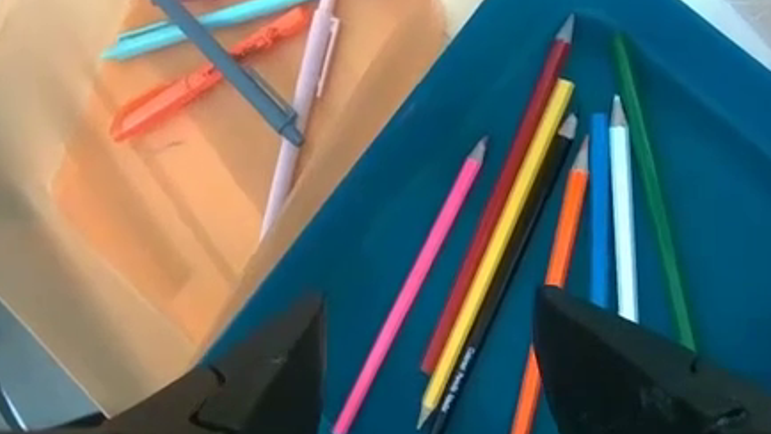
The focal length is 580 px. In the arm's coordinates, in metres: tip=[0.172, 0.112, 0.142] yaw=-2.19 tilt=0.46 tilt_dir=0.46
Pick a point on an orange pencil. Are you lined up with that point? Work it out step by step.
Orange pencil: at (580, 169)
Spot straight below the gripper: (539, 204)
Gap right in the image ≈ 0.015 m
Gap up in the image ≈ 0.015 m
Image right, in the arm's axes = (cos(yaw), sin(yaw)) = (cos(-2.19), sin(-2.19)) = (-0.580, -0.814)
Image up, in the arm's axes = (-sin(yaw), cos(yaw)) = (0.814, -0.580)
Move = gap right × image right + gap up × image up = 0.015 × (-0.580, -0.814) + 0.015 × (0.814, -0.580) = (0.004, -0.021) m
Target = tip + move = (0.172, 0.112) + (0.004, -0.021) = (0.176, 0.091) m
Distance to move = √(0.004² + (-0.021)²) = 0.021 m
Lined up (within 0.02 m)? 0.021 ≥ 0.02, so no
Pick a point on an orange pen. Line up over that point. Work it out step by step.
Orange pen: at (153, 105)
Spot straight below the gripper: (539, 204)
Gap right in the image ≈ -0.213 m
Gap up in the image ≈ 0.044 m
Image right, in the arm's axes = (cos(yaw), sin(yaw)) = (cos(-2.19), sin(-2.19)) = (-0.580, -0.814)
Image up, in the arm's axes = (-sin(yaw), cos(yaw)) = (0.814, -0.580)
Move = gap right × image right + gap up × image up = -0.213 × (-0.580, -0.814) + 0.044 × (0.814, -0.580) = (0.159, 0.148) m
Target = tip + move = (0.172, 0.112) + (0.159, 0.148) = (0.331, 0.260) m
Distance to move = √(0.159² + 0.148²) = 0.217 m
Lined up before moving (within 0.02 m)? 0.217 ≥ 0.02, so no
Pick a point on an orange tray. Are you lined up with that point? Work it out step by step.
Orange tray: at (102, 228)
Spot straight below the gripper: (539, 204)
Gap right in the image ≈ -0.263 m
Gap up in the image ≈ -0.031 m
Image right, in the arm's axes = (cos(yaw), sin(yaw)) = (cos(-2.19), sin(-2.19)) = (-0.580, -0.814)
Image up, in the arm's axes = (-sin(yaw), cos(yaw)) = (0.814, -0.580)
Move = gap right × image right + gap up × image up = -0.263 × (-0.580, -0.814) + (-0.031) × (0.814, -0.580) = (0.127, 0.232) m
Target = tip + move = (0.172, 0.112) + (0.127, 0.232) = (0.299, 0.344) m
Distance to move = √(0.127² + 0.232²) = 0.264 m
Lined up (within 0.02 m)? 0.264 ≥ 0.02, so no
